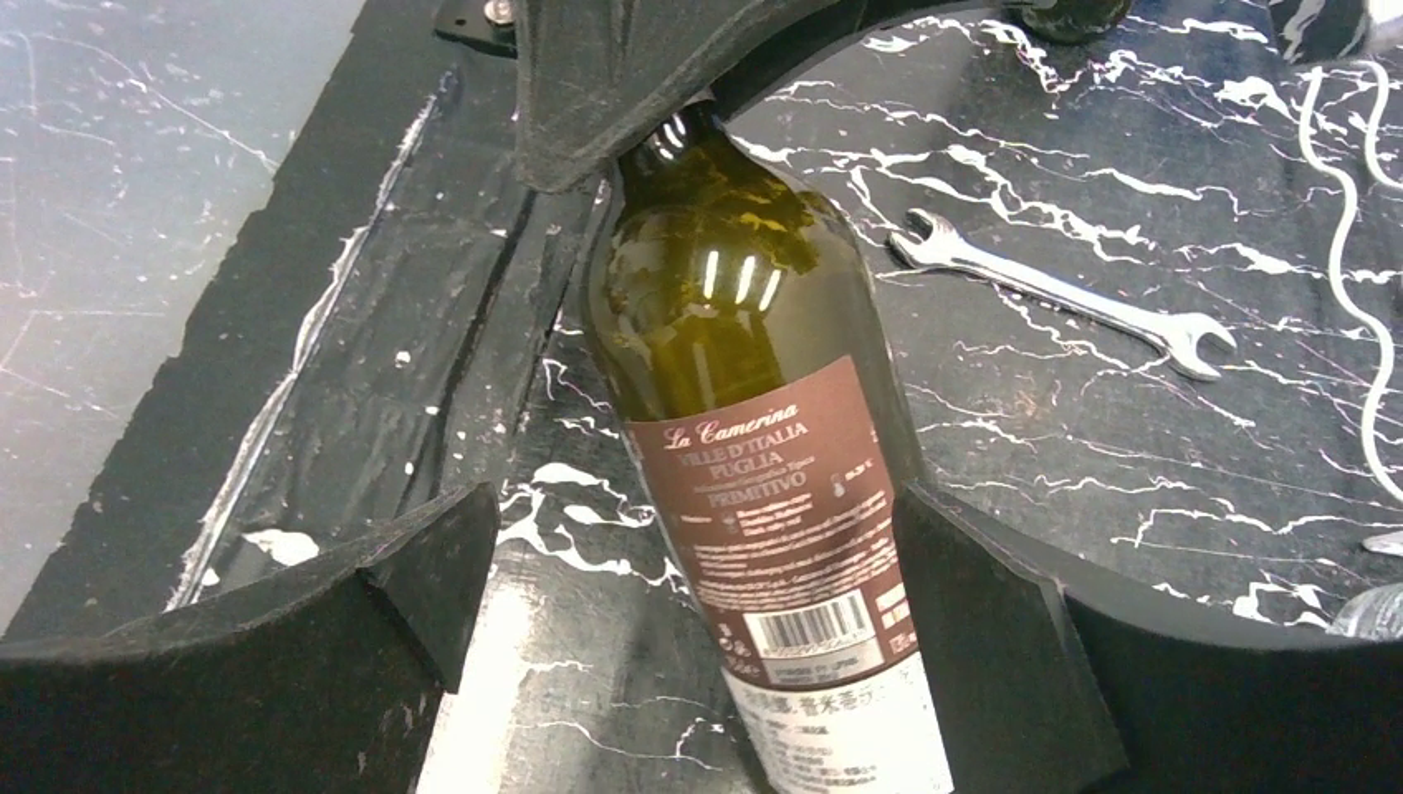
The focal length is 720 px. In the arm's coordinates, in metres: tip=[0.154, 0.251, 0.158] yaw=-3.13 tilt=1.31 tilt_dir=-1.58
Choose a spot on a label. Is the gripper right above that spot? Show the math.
Label: pixel (766, 478)
Where the gripper would land: (682, 531)
Offset right in the image ≈ 0.017 m
Offset up in the image ≈ 0.007 m
Image right, in the arm's axes = (cos(yaw), sin(yaw)) = (cos(-3.13), sin(-3.13)) = (-1.000, -0.012)
Image up, in the arm's axes = (-sin(yaw), cos(yaw)) = (0.012, -1.000)
Move = offset right × image right + offset up × image up = 0.017 × (-1.000, -0.012) + 0.007 × (0.012, -1.000) = (-0.017, -0.007) m
New position = tip + move = (0.154, 0.251) + (-0.017, -0.007) = (0.137, 0.244) m
Distance to move = √((-0.017)² + (-0.007)²) = 0.018 m
Lined up (within 0.02 m)? 0.018 < 0.02, so yes
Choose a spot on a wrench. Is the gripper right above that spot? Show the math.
Wrench: pixel (942, 252)
Where the gripper would land: (682, 531)
Offset right in the image ≈ 0.137 m
Offset up in the image ≈ 0.170 m
Image right, in the arm's axes = (cos(yaw), sin(yaw)) = (cos(-3.13), sin(-3.13)) = (-1.000, -0.012)
Image up, in the arm's axes = (-sin(yaw), cos(yaw)) = (0.012, -1.000)
Move = offset right × image right + offset up × image up = 0.137 × (-1.000, -0.012) + 0.170 × (0.012, -1.000) = (-0.135, -0.172) m
New position = tip + move = (0.154, 0.251) + (-0.135, -0.172) = (0.019, 0.079) m
Distance to move = √((-0.135)² + (-0.172)²) = 0.219 m
Lined up (within 0.02 m)? 0.219 ≥ 0.02, so no
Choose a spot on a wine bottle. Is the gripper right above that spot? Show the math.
Wine bottle: pixel (733, 323)
Where the gripper would land: (682, 531)
Offset right in the image ≈ 0.007 m
Offset up in the image ≈ 0.036 m
Image right, in the arm's axes = (cos(yaw), sin(yaw)) = (cos(-3.13), sin(-3.13)) = (-1.000, -0.012)
Image up, in the arm's axes = (-sin(yaw), cos(yaw)) = (0.012, -1.000)
Move = offset right × image right + offset up × image up = 0.007 × (-1.000, -0.012) + 0.036 × (0.012, -1.000) = (-0.007, -0.036) m
New position = tip + move = (0.154, 0.251) + (-0.007, -0.036) = (0.147, 0.215) m
Distance to move = √((-0.007)² + (-0.036)²) = 0.037 m
Lined up (within 0.02 m)? 0.037 ≥ 0.02, so no
